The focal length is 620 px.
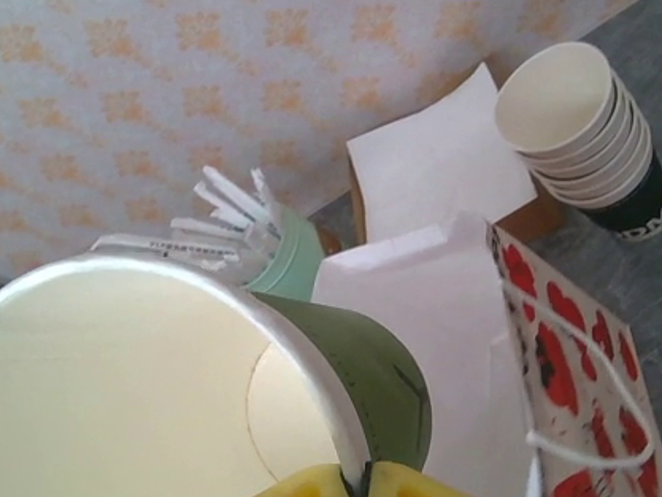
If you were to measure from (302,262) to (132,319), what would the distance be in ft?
1.742

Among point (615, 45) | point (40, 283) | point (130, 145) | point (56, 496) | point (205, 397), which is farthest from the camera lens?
point (130, 145)

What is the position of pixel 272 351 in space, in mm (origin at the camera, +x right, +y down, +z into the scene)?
(-16, 28, 169)

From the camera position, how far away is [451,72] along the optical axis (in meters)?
0.742

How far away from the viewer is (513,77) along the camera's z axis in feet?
1.511

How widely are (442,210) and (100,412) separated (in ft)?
1.809

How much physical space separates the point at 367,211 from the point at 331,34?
204mm

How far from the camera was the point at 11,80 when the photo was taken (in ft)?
2.335

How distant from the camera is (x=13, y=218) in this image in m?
0.895

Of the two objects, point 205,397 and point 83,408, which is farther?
point 205,397

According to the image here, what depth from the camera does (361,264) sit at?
1.345 feet

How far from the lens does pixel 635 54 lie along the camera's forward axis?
62.3 cm

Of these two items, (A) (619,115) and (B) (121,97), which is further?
(B) (121,97)

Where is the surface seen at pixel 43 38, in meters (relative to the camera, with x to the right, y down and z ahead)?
(-0.303, -0.221, 0.672)

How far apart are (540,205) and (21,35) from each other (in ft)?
1.837

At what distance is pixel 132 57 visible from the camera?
698 millimetres

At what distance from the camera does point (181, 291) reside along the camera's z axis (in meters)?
0.129
